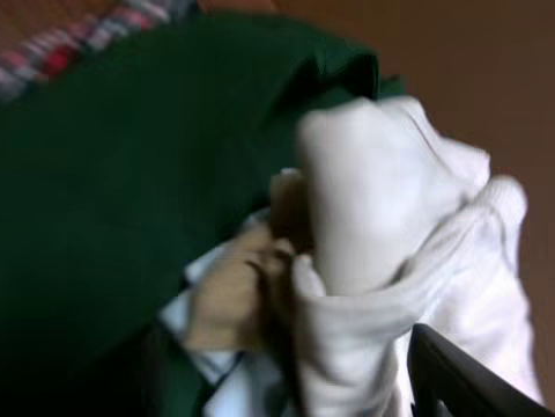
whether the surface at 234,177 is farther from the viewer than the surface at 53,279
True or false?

True

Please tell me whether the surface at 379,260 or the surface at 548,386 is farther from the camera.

The surface at 548,386

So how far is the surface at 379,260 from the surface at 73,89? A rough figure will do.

106 millimetres

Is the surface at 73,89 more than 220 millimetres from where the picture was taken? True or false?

False

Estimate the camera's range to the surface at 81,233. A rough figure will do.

109 millimetres

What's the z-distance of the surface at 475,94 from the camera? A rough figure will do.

281 millimetres

